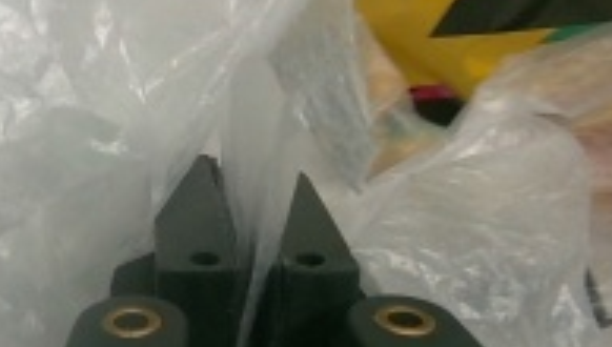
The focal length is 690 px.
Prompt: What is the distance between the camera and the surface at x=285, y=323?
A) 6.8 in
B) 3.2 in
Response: B) 3.2 in

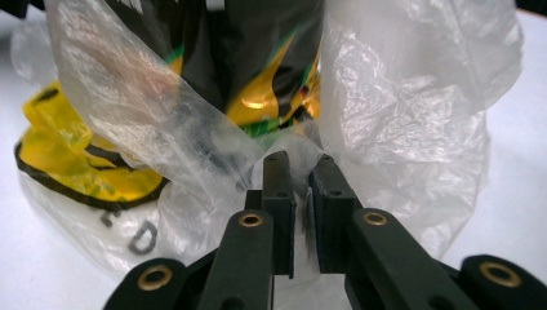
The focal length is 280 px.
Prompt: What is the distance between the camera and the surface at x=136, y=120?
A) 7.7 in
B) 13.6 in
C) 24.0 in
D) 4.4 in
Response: D) 4.4 in

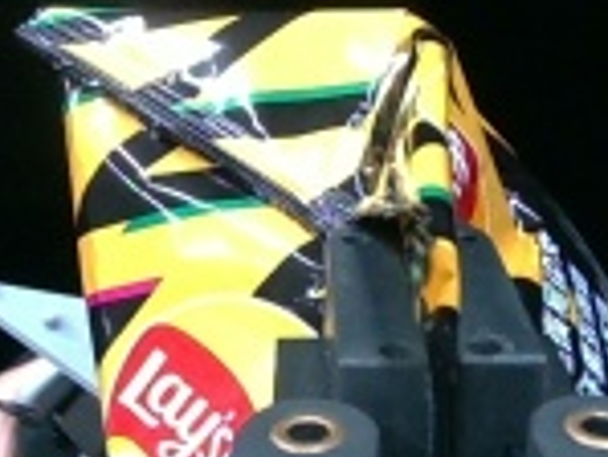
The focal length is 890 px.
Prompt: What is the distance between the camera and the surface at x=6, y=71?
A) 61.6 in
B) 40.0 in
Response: B) 40.0 in

